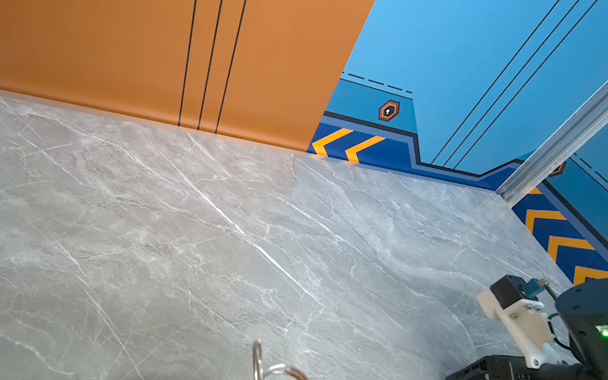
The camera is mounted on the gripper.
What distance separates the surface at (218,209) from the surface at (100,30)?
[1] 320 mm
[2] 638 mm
[1]
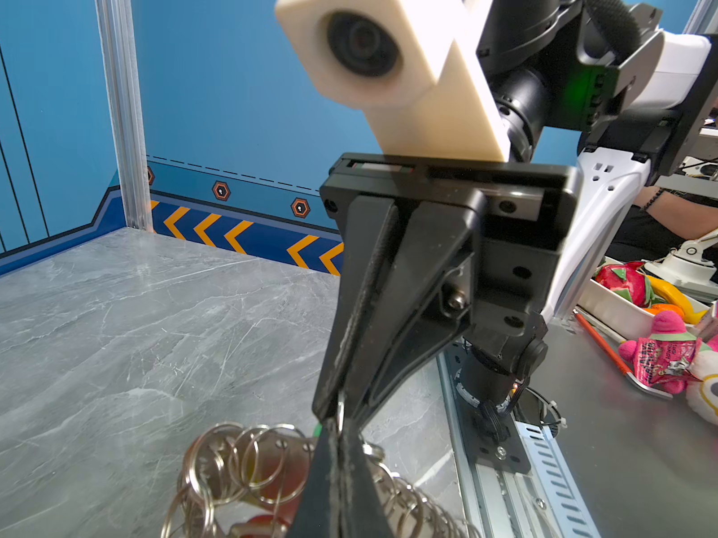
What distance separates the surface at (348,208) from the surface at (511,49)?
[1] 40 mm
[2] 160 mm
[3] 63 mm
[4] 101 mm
[4]
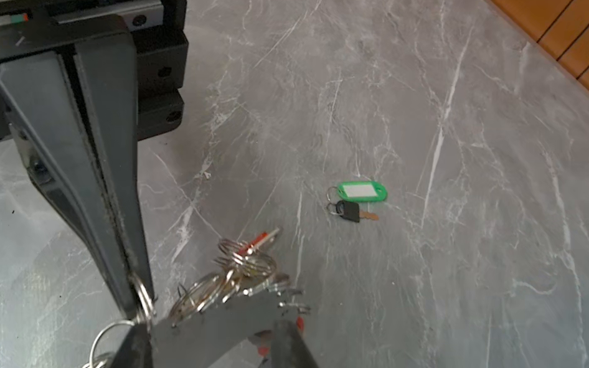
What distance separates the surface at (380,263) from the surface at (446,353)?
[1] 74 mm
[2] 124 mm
[1]
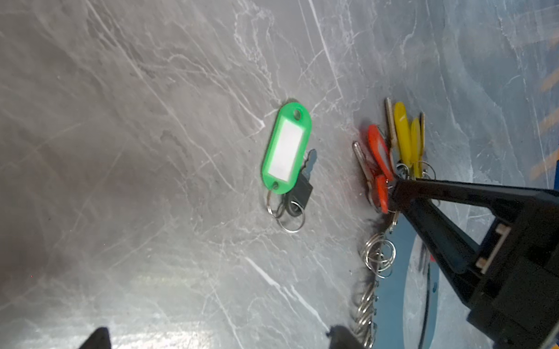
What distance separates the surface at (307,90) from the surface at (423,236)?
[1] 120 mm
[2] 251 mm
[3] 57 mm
[1]
